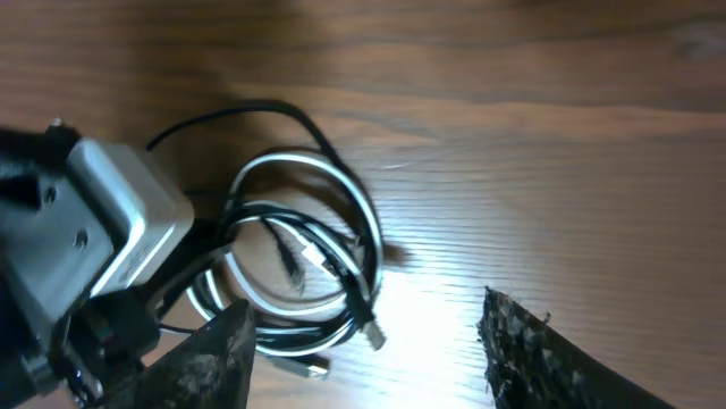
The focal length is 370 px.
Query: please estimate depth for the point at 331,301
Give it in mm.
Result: 240
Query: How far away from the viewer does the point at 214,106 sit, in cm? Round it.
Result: 22
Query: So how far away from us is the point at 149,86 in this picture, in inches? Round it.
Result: 9
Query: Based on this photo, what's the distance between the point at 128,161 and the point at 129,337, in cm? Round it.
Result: 7
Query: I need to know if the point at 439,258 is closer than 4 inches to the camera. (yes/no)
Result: No.
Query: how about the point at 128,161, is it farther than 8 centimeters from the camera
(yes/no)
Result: Yes.
